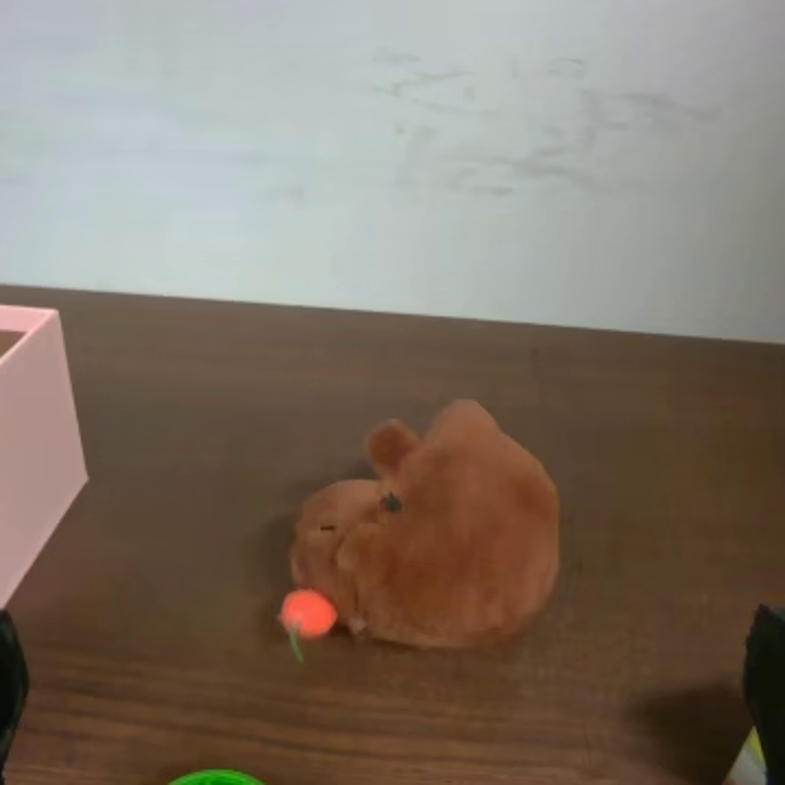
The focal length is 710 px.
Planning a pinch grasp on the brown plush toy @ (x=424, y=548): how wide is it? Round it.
10 centimeters
